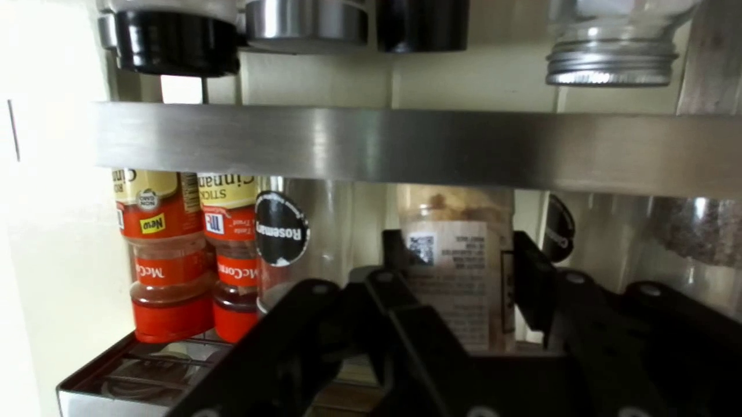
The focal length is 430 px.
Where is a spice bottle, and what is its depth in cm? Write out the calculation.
Pixel: (454, 218)
Edge pixels: (408, 268), (512, 267)
Size in pixels = √((512 − 408)² + (268 − 267)²) = 104 px
Physical size ≈ 3.6 cm
Depth = focal length × physical size / size in pixels = 430 × 3.6 / 104 = 14.9 cm
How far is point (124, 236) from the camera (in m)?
0.21
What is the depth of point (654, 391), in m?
0.07
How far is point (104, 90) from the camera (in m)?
0.23
